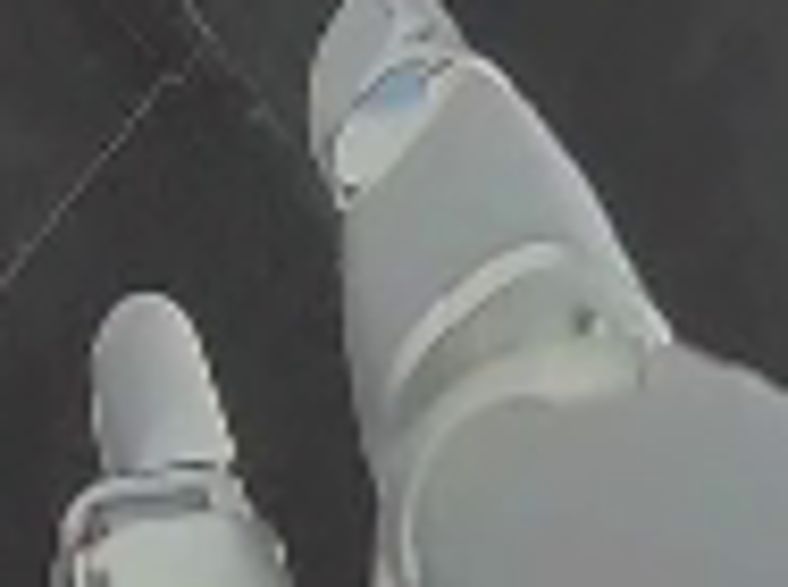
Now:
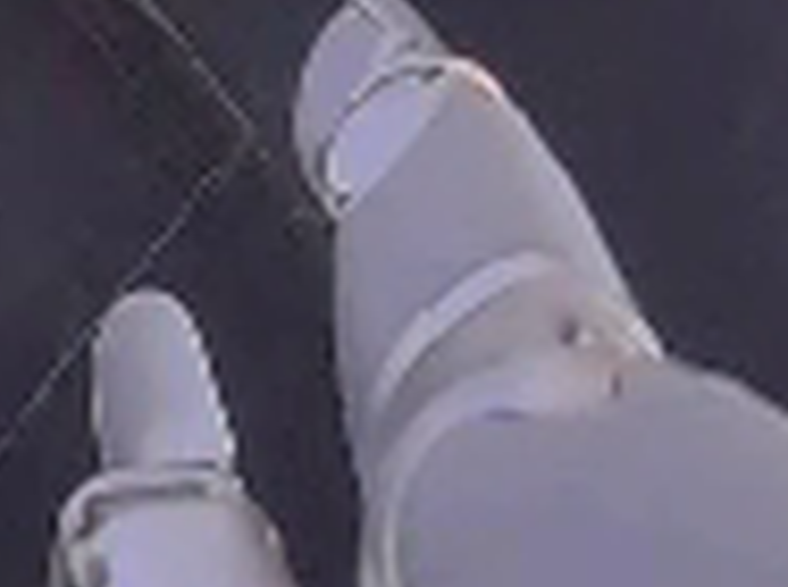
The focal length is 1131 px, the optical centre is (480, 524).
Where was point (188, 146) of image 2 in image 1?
[145, 47]
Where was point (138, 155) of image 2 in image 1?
[95, 53]
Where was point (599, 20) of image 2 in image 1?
out of view
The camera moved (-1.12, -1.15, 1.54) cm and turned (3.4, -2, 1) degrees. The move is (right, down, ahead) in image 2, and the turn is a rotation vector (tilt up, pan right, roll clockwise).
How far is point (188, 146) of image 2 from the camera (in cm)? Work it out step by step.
Match in image 1: (145, 47)
Lens distortion: too large to triangulate
Depth ~ 94.3 cm
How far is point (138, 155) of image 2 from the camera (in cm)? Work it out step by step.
Match in image 1: (95, 53)
Lens distortion: too large to triangulate
Depth ~ 91.0 cm
